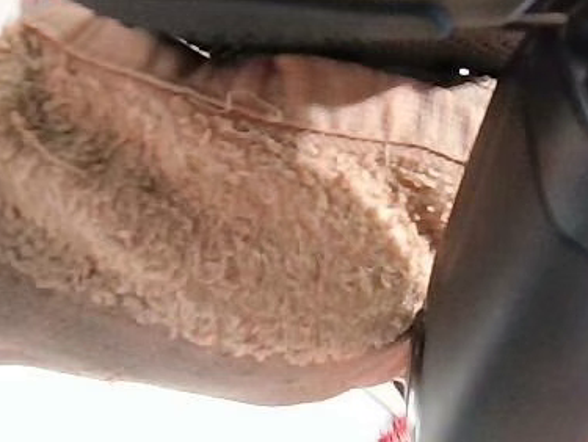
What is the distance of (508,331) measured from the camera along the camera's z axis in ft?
0.232

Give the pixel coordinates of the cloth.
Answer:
[173,215]

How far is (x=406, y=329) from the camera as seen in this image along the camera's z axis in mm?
94

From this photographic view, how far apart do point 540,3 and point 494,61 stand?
0.016m

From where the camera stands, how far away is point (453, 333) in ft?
0.265

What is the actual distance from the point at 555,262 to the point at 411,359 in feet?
0.139

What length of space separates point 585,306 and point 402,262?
0.036m

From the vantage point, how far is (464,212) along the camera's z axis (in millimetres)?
78

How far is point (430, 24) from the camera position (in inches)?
2.26

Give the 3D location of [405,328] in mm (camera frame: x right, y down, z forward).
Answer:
(22, 22, 94)

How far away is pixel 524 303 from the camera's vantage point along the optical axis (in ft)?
0.221

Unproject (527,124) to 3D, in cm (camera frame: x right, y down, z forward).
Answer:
(3.2, -1.3, 6.0)

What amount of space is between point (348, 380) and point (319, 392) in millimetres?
13

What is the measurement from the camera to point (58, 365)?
12.2cm

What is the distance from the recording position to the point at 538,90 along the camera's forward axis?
58 mm
